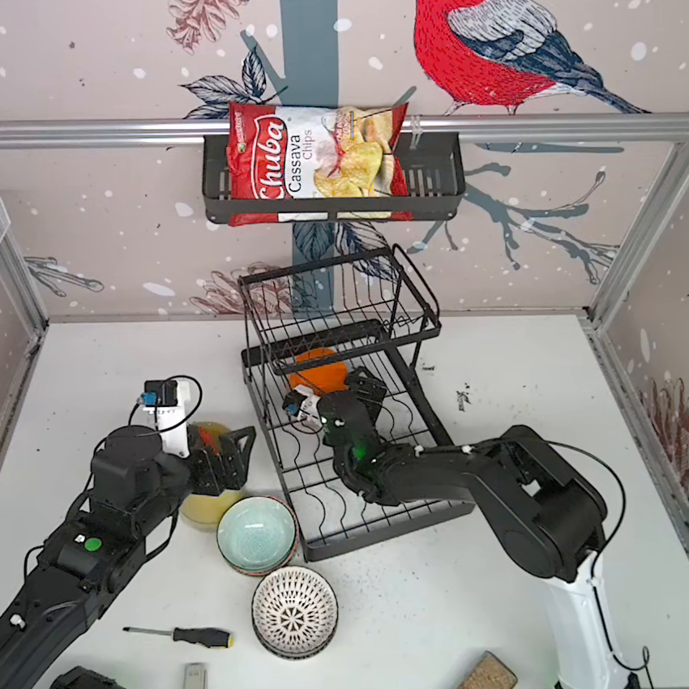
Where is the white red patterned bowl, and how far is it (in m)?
(290, 605), 0.817 m
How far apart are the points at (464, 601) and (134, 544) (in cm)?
52.5
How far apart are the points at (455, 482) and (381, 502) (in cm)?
20.6
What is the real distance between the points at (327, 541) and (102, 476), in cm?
43.7
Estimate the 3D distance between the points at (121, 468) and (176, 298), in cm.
73.1
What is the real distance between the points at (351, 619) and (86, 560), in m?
0.443
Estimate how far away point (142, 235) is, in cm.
112.4
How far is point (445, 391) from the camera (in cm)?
111.7
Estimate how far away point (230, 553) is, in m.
0.858
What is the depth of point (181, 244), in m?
1.134
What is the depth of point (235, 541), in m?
0.870
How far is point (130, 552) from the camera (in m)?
0.576
